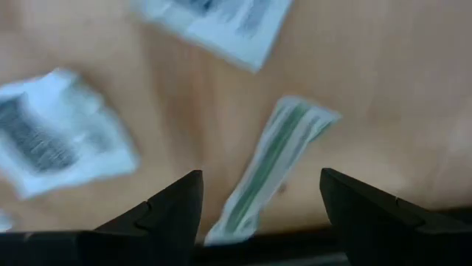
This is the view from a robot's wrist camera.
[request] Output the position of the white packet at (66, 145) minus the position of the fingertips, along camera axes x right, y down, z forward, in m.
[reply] (-0.085, -0.015, -0.006)
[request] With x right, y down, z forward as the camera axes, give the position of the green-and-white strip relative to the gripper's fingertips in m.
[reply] (0.018, -0.026, -0.003)
